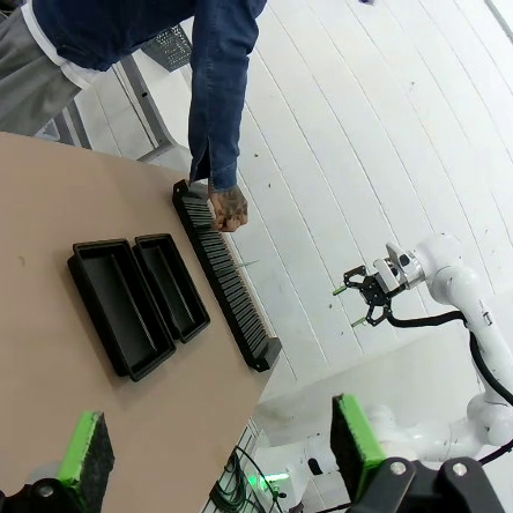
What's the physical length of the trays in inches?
7.5 in
